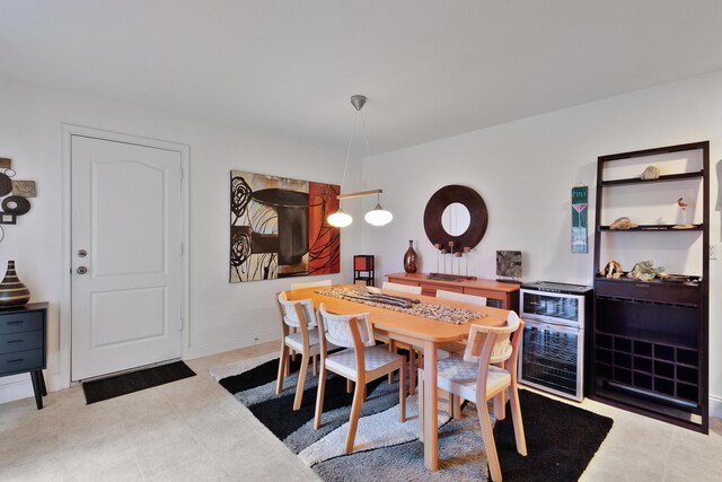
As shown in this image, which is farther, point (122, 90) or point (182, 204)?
point (182, 204)

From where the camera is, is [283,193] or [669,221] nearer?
[669,221]

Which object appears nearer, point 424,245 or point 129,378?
point 129,378

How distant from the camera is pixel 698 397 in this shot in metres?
2.27

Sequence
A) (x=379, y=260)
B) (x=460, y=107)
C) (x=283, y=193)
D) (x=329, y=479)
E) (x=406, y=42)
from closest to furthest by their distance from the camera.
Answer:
(x=329, y=479) → (x=406, y=42) → (x=460, y=107) → (x=283, y=193) → (x=379, y=260)

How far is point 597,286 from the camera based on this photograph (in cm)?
269

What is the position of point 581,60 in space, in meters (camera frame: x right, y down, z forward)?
(1.48, -1.21, 2.31)

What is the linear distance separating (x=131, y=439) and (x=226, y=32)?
254 cm

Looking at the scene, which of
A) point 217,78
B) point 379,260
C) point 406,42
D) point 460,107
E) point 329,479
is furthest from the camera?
point 379,260

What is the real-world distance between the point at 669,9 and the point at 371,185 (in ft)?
11.7

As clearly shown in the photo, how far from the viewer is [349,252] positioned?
16.1ft

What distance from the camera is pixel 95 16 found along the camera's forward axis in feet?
6.15

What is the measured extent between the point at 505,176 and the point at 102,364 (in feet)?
13.8

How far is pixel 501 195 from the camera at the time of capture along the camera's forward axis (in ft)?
11.9

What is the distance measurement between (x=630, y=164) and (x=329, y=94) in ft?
8.27

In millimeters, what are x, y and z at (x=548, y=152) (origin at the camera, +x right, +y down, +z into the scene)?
(1777, -833, 3271)

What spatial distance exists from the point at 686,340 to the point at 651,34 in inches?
81.9

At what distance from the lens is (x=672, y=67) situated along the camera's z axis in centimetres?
239

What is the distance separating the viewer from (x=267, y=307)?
4.10 meters

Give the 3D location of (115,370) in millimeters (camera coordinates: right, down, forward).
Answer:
(-2212, 1170, 3117)

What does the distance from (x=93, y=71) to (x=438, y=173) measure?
3.37 m

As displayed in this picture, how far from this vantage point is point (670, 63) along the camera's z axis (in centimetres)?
235

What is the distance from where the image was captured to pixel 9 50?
2.21 metres
